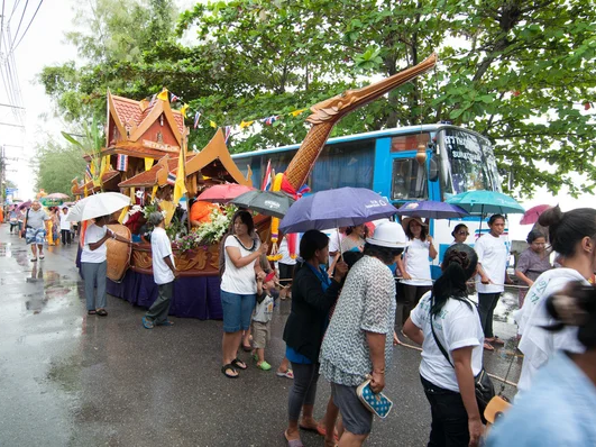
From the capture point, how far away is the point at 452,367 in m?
2.15

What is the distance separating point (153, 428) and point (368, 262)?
2.27 metres

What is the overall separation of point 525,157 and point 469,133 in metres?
3.47

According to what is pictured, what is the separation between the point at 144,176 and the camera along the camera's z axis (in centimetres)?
772

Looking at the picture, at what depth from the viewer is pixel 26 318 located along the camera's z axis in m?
6.06

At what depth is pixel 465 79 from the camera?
7.17 meters

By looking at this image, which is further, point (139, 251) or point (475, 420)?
point (139, 251)

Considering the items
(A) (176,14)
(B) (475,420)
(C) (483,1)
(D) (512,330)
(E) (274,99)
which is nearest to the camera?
(B) (475,420)

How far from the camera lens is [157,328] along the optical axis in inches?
224

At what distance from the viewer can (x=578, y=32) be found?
652 cm

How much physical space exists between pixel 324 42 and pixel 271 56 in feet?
9.31

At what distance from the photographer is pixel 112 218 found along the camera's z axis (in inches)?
254

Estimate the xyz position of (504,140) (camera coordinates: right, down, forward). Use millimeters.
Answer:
(5475, -2187, 10774)

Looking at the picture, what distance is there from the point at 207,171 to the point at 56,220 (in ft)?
44.8

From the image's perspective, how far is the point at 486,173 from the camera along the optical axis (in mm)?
8473

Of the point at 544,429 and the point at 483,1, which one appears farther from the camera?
the point at 483,1

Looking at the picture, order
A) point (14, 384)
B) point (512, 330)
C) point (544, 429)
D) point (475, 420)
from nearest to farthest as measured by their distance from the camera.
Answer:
point (544, 429), point (475, 420), point (14, 384), point (512, 330)

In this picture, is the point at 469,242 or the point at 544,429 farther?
the point at 469,242

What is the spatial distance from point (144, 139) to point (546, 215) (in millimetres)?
8241

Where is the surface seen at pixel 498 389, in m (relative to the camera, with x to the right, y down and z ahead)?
(2.02, 1.67, 4.08)

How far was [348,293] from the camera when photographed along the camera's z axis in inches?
93.6

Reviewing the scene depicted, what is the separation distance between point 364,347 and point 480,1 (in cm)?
799

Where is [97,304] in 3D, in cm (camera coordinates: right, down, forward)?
(-316, 128, 631)
